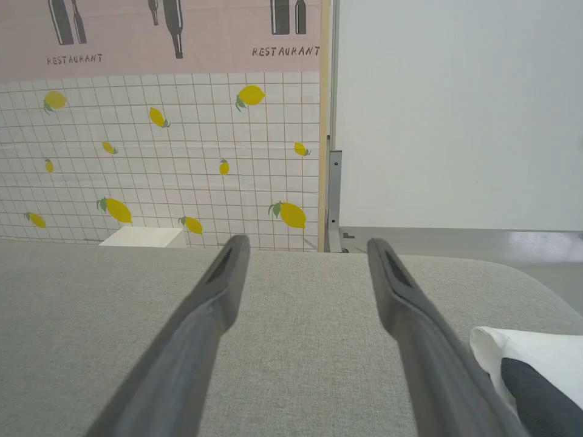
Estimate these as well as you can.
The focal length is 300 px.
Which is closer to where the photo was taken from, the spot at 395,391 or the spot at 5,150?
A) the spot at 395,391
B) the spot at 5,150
A
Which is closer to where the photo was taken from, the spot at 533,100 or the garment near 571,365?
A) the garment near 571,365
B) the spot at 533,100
A
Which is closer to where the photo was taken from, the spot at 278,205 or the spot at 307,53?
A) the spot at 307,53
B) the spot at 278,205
A
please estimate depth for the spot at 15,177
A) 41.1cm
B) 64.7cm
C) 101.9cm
C
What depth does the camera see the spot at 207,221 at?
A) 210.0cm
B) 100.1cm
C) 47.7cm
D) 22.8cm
B
